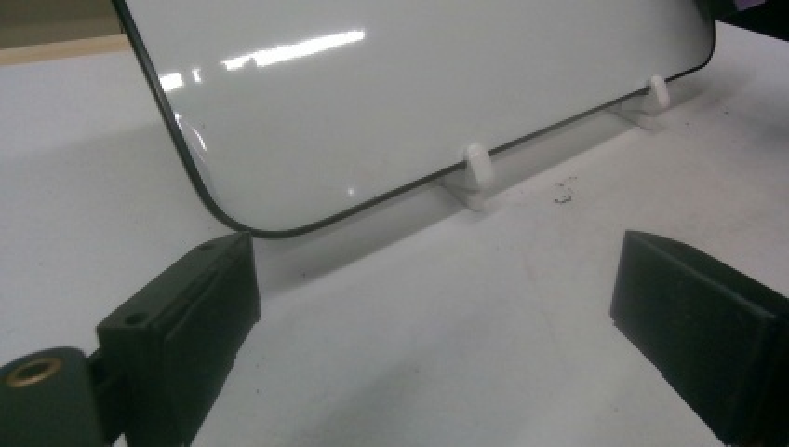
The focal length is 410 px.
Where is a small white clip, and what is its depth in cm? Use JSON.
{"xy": [468, 183], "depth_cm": 20.8}
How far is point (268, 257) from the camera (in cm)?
18.8
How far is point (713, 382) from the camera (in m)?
0.069
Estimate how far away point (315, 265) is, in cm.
18.7
